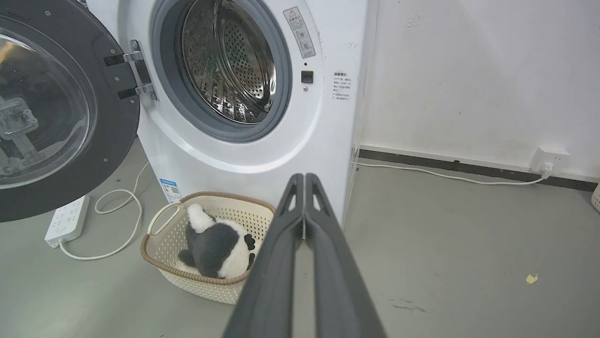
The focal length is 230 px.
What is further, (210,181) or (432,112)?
(432,112)

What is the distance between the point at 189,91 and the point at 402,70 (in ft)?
2.331

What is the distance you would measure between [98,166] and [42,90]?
0.186 metres

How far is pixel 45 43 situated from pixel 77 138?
7.32 inches

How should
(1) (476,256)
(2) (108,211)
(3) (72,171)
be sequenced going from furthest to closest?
(2) (108,211), (1) (476,256), (3) (72,171)

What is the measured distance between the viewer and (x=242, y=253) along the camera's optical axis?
0.560 m

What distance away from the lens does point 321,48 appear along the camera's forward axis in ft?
1.230

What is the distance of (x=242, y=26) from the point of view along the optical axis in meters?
0.708

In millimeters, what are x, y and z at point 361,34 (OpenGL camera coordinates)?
(95, 201, -346)

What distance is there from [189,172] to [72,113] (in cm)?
29.0

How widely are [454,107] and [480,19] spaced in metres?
0.281

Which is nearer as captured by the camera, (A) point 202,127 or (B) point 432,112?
(A) point 202,127

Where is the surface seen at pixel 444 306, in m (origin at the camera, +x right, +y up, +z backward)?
(0.346, -0.334, -0.531)

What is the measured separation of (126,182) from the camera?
0.975 m

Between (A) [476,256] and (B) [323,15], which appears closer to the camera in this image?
(B) [323,15]

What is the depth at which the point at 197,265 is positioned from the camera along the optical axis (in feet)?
1.839

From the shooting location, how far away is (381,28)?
30.20 inches

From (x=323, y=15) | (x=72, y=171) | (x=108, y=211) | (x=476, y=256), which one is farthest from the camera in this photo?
(x=108, y=211)

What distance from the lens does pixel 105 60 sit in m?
0.470

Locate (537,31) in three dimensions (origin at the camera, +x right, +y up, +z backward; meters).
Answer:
(0.715, 0.402, -0.641)

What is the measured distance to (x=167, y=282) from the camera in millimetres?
598

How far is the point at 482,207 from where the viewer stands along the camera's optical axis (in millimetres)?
783

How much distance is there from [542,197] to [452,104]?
18.75 inches
